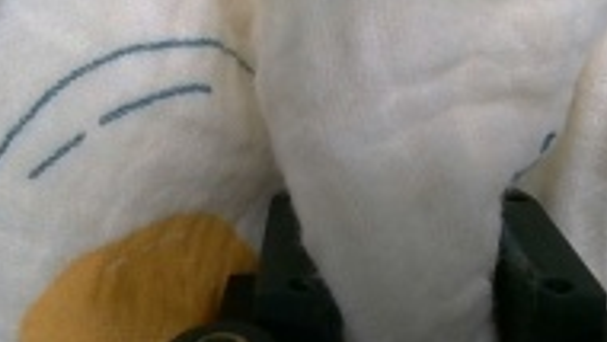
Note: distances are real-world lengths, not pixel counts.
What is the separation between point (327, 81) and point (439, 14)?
15 mm

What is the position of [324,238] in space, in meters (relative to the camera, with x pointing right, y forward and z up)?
(0.003, 0.082, -0.008)

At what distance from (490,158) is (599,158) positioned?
2.2cm

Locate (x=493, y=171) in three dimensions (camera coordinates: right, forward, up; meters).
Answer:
(0.022, 0.080, 0.000)

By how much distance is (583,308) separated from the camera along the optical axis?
0.072 meters

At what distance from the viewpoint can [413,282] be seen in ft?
0.260

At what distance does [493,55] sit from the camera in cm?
8.0

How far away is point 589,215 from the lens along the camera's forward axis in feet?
0.311

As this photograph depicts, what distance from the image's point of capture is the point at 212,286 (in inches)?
3.84

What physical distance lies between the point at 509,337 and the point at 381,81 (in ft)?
0.107

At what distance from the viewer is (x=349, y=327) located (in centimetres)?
8.1

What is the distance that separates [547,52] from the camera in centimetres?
8.1

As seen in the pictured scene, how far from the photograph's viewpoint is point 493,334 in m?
0.081

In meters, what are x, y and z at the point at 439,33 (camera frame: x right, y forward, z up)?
(0.015, 0.078, 0.015)

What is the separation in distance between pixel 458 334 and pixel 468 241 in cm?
1.1

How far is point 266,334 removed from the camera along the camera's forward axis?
0.242ft
